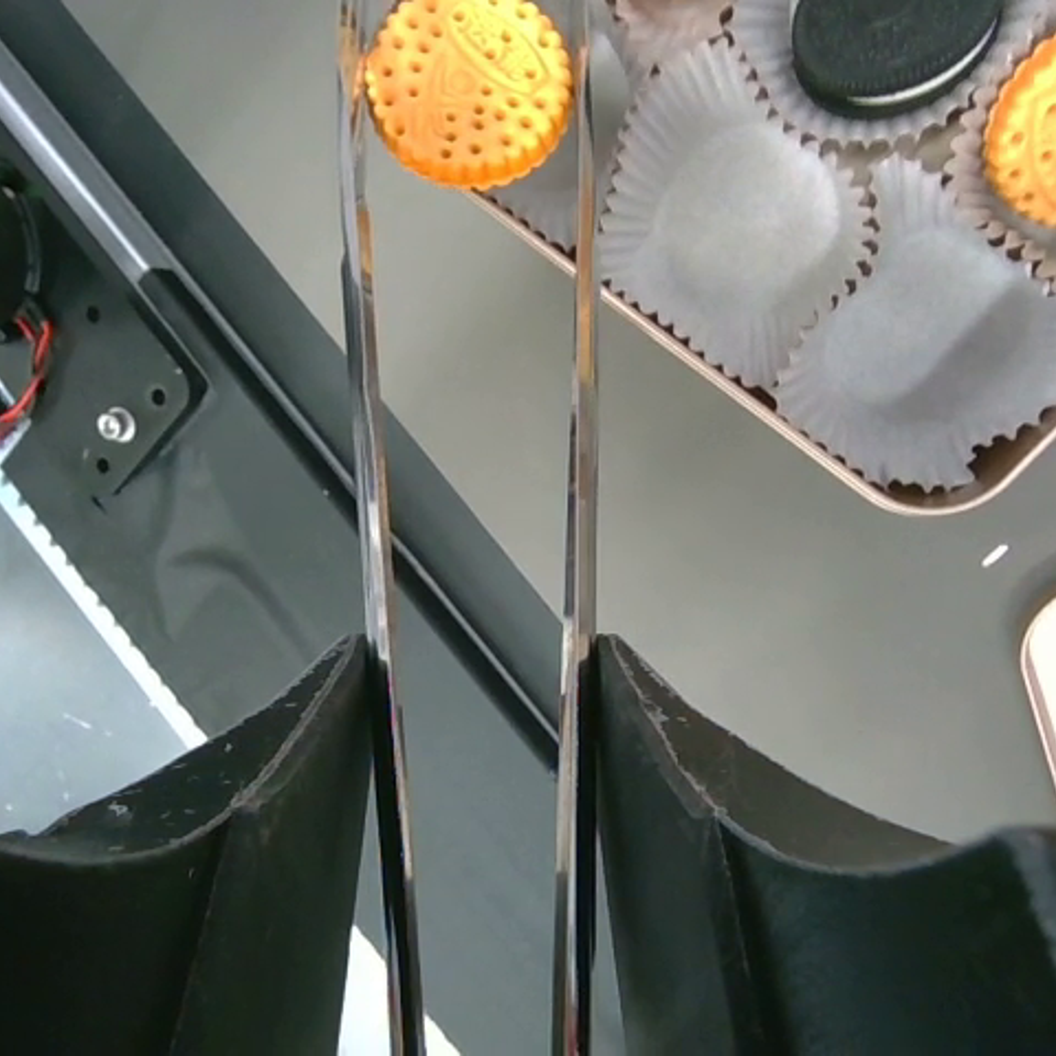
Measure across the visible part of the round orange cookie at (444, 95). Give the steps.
True size ≈ 4.7 cm
Edges: (368, 95), (573, 95)
Size in pixels = 573 − 368 = 205 px
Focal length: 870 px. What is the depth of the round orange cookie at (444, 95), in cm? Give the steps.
Depth = focal length × true size ÷ size in pixels = 870 × 4.7 ÷ 205 = 19.9 cm
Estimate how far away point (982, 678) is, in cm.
25.2
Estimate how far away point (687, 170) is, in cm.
22.3
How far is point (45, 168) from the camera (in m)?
0.317
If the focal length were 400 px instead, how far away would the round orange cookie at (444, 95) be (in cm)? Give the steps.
Depth = focal length × true size ÷ size in pixels = 400 × 4.7 ÷ 205 = 9.2 cm
